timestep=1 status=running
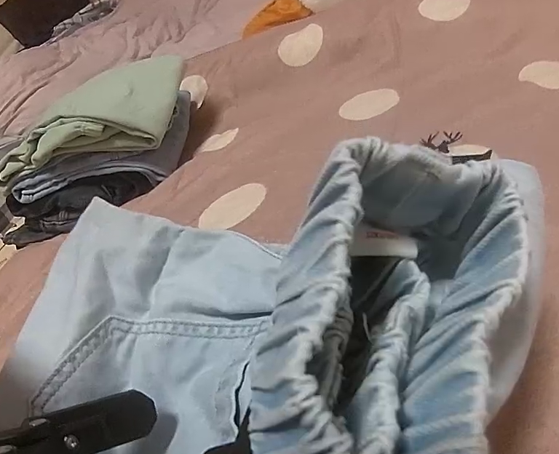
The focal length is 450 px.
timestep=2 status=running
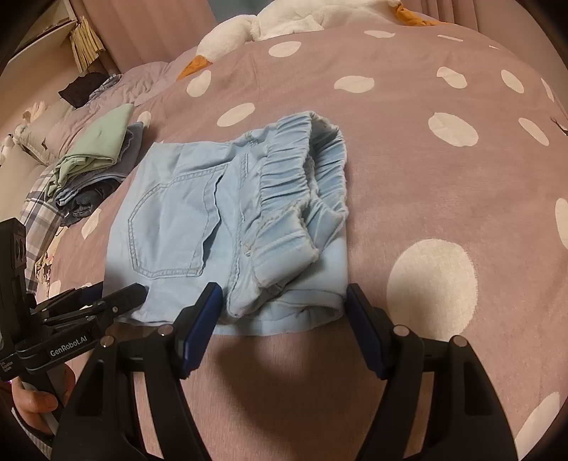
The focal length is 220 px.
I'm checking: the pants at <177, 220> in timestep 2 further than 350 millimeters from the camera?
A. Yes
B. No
B.
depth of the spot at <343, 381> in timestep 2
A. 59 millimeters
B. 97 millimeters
B.
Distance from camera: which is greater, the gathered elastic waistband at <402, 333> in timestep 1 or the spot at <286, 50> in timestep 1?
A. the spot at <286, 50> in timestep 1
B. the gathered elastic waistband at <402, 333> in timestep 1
A.
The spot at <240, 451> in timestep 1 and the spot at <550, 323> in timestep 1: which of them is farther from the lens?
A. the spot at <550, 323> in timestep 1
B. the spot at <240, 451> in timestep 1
A.
